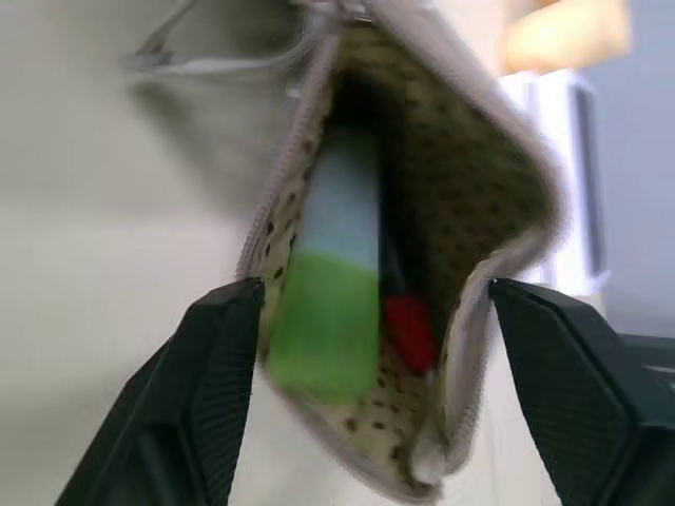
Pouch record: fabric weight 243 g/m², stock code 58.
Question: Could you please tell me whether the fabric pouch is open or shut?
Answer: The fabric pouch is open.

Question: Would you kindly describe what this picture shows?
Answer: Two black gripper fingers are on either side of a spotted-lined zip pouch on a pale surface, with a green and pale blue object and a red item inside it.

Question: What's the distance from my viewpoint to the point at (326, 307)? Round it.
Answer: about 0.12 meters

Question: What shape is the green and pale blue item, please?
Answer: It is a long, roughly rectangular shape.

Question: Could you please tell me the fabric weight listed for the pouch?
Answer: 243 g/m²

